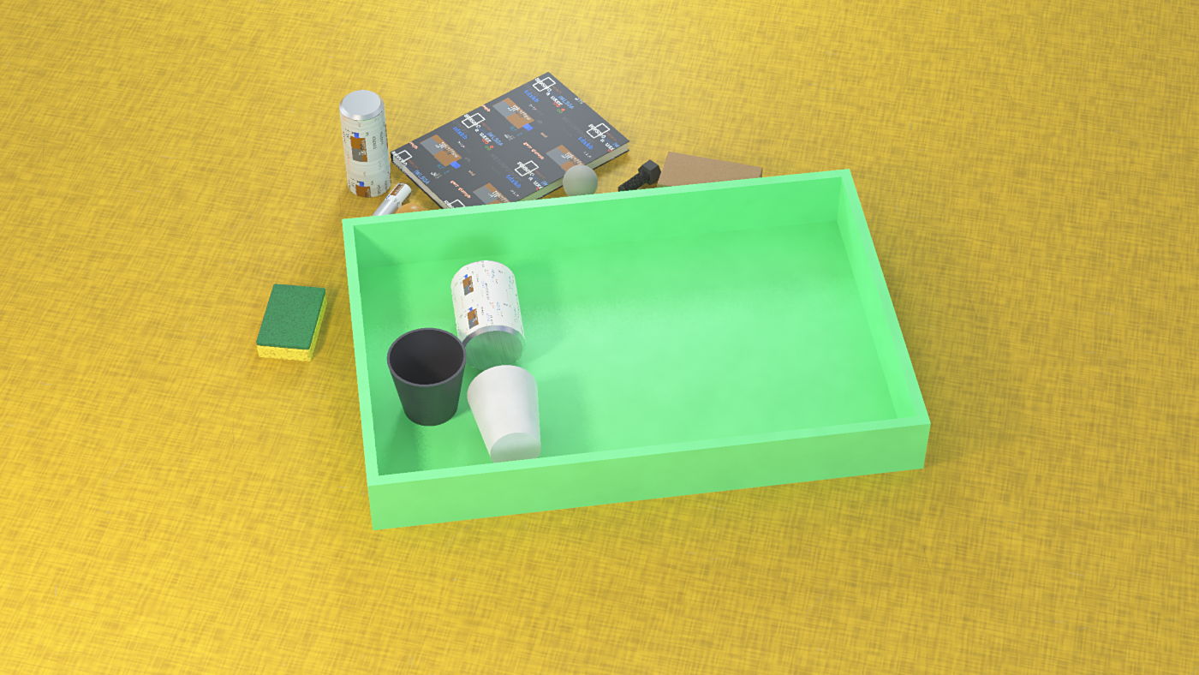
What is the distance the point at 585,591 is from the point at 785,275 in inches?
20.16

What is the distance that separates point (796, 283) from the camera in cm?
265.5

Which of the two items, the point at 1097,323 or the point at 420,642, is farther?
the point at 1097,323

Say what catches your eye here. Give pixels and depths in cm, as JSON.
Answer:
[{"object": "ball", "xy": [580, 181], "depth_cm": 272.2}, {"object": "can", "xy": [365, 143], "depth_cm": 268.4}]

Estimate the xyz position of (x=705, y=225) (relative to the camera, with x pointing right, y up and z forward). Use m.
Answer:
(0.126, 0.133, 2.700)

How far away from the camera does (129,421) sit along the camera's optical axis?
8.248 feet

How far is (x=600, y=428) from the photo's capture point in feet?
8.212

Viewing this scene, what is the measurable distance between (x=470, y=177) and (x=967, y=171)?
0.610 m

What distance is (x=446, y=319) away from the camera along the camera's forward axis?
102.95 inches

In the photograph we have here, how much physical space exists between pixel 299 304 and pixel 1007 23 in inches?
40.58

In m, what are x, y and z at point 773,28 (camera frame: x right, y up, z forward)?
(0.229, 0.405, 2.973)

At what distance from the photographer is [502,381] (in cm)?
244.6

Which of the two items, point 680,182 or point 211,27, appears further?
point 211,27

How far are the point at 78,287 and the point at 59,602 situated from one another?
1.495 ft

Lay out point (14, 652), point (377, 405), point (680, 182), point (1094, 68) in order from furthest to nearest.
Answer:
point (1094, 68) → point (680, 182) → point (377, 405) → point (14, 652)

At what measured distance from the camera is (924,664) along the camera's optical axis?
7.530ft

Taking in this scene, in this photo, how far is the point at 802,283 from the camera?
2.654 m

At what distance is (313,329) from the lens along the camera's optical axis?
2573 millimetres
